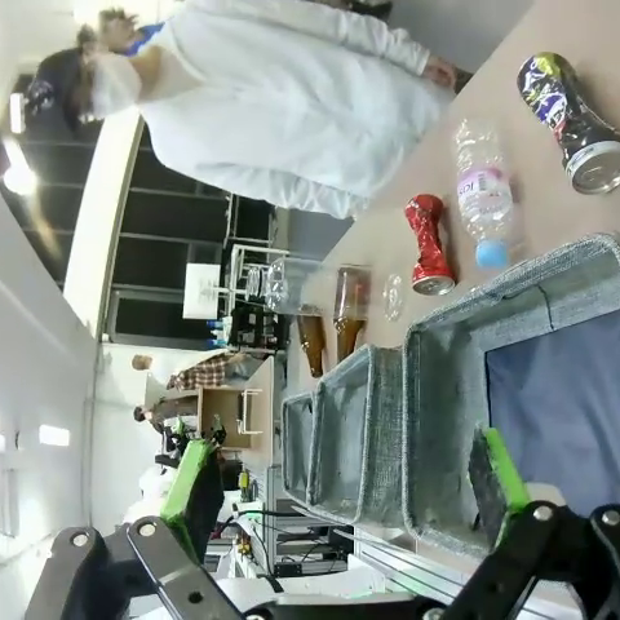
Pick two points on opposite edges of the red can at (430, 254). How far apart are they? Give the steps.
Actual size: about 13.0 cm
Endpoints: (424, 193), (435, 295)
Size in pixels = sqrt((435 - 424)^2 + (295 - 193)^2) = 103 px
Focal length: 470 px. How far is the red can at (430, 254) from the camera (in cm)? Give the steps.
Depth = focal length * actual size / size in pixels = 470 * 13.0 / 103 = 59.3 cm
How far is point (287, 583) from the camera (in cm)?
95.5
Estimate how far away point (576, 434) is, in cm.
33.8
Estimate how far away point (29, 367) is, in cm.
324.4
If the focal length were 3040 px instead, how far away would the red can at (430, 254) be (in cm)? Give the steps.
Depth = focal length * actual size / size in pixels = 3040 * 13.0 / 103 = 383.7 cm
